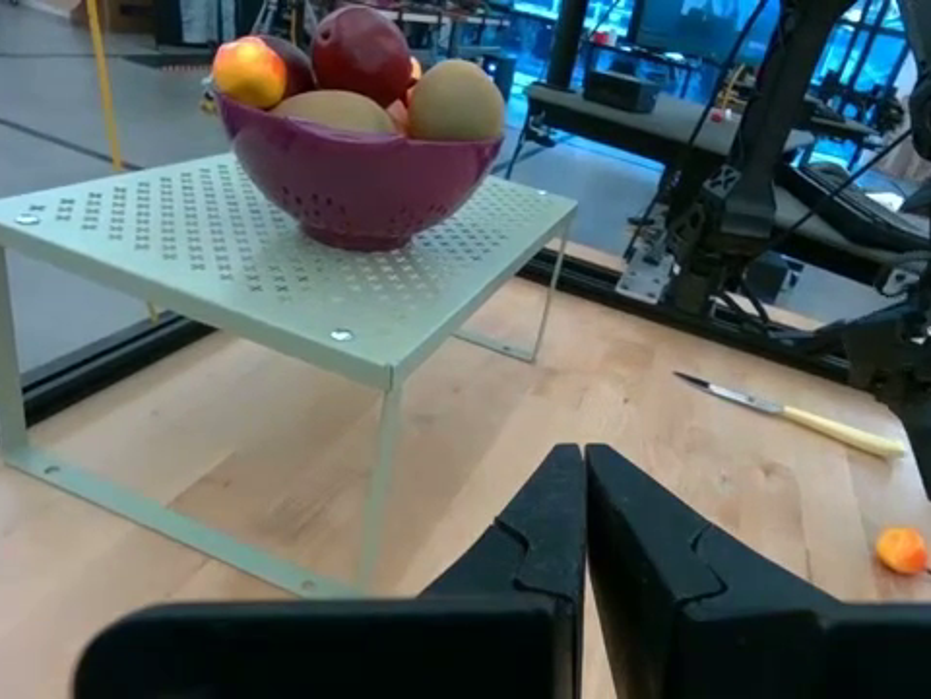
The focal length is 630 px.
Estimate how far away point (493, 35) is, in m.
4.230
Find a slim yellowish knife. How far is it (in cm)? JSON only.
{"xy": [875, 445], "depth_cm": 56.2}
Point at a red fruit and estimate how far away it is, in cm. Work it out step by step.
Location: (363, 61)
Edges: (315, 39), (410, 66)
Apparent size = sqrt((410 - 315)^2 + (66 - 39)^2) = 99 px
Real size ≈ 4.6 cm
Depth = focal length * real size / apparent size = 630 * 4.6 / 99 = 29.3 cm
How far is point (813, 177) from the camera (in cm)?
110.5
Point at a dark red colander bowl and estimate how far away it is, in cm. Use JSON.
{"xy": [367, 187], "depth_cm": 28.6}
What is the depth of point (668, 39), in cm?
113.0
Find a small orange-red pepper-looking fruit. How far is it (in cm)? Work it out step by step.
Location: (247, 70)
Edges: (212, 72), (286, 72)
Apparent size = 286 - 212 = 74 px
Real size ≈ 3.2 cm
Depth = focal length * real size / apparent size = 630 * 3.2 / 74 = 27.2 cm
